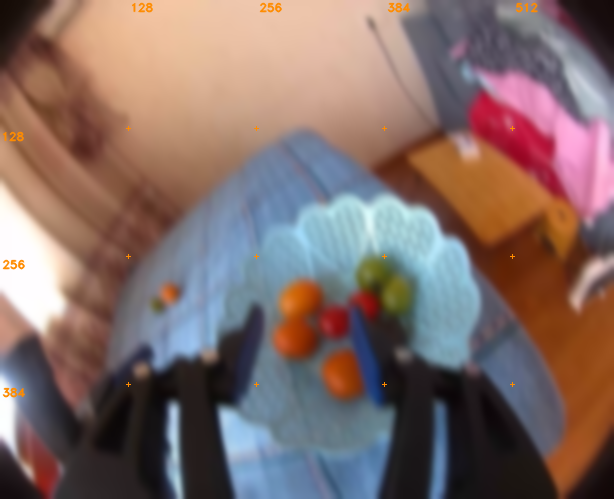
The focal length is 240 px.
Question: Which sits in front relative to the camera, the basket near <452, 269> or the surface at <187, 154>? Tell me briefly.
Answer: Should be the basket near <452, 269>.

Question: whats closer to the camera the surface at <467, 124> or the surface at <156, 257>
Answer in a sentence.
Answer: The surface at <156, 257> is closer.

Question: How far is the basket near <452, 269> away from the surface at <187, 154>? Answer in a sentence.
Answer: The distance is about 130.2 centimetres.

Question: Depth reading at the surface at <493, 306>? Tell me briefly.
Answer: Roughly 14.3 centimetres from the viewpoint.

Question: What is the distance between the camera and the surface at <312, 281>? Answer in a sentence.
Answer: It's 22.0 centimetres away.

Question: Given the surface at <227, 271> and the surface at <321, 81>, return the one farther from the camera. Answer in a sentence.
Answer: The surface at <321, 81> is more distant.

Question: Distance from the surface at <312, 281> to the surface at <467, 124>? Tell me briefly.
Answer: Best guess: 140.8 centimetres.

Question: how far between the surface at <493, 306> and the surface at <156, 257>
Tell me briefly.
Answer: Roughly 75.0 centimetres in a straight line.

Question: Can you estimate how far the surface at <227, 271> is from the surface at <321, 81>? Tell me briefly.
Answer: About 111.5 centimetres apart.

